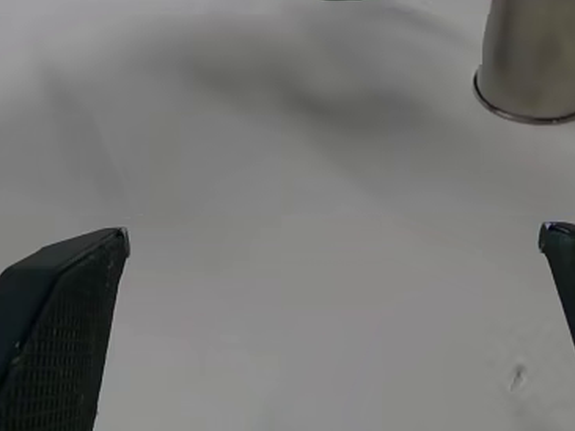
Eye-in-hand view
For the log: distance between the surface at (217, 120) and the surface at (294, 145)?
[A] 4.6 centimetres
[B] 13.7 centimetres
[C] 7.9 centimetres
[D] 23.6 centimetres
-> [A]
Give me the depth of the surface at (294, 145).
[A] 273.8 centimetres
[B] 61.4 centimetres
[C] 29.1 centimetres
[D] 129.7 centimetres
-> [C]
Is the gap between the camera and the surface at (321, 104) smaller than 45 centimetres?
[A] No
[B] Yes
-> [B]
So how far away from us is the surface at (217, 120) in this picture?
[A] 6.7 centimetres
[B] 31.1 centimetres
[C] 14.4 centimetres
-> [B]
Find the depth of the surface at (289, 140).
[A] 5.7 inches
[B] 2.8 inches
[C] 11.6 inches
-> [C]
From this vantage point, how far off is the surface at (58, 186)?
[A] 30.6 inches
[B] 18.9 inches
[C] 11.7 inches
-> [C]
